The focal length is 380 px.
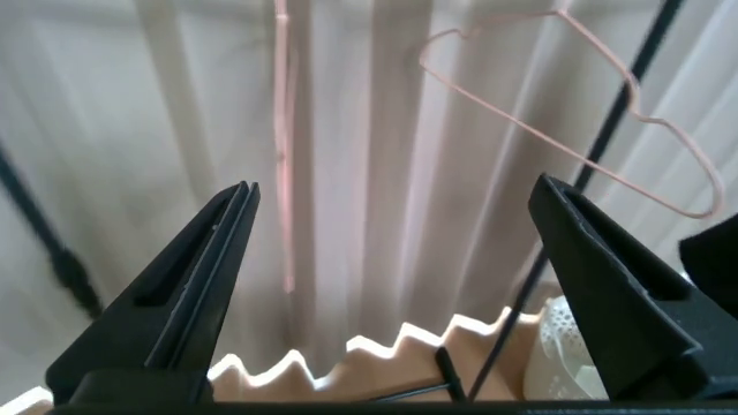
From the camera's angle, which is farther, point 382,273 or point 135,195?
point 382,273

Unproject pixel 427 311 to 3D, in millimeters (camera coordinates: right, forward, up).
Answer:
(202, 1282, -354)

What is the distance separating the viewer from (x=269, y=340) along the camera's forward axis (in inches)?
44.58

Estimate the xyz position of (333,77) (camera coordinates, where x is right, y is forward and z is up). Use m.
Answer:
(-0.055, 0.618, 0.211)

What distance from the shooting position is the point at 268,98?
0.676m

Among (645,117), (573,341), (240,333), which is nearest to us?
(645,117)

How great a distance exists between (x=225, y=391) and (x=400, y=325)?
1.970ft

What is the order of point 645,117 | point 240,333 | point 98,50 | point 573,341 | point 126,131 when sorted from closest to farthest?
point 98,50
point 126,131
point 645,117
point 240,333
point 573,341

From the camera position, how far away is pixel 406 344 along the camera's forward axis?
136.2 centimetres

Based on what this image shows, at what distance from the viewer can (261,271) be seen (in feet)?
3.078

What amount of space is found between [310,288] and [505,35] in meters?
0.681

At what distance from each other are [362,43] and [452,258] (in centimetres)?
65.6

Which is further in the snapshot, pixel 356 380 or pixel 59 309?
pixel 356 380

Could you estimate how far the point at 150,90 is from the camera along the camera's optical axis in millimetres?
625

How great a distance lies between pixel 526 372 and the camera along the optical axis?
3.906 feet

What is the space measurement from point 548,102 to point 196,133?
2.416 ft

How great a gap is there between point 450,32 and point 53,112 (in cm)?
67.5

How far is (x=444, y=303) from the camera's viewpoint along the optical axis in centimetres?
121.5

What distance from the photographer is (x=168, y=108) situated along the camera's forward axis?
2.150 ft

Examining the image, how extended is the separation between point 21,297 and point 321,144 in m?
0.796

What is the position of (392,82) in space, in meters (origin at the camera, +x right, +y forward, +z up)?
(0.048, 0.721, 0.238)

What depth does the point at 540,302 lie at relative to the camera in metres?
1.388

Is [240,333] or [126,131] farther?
[240,333]
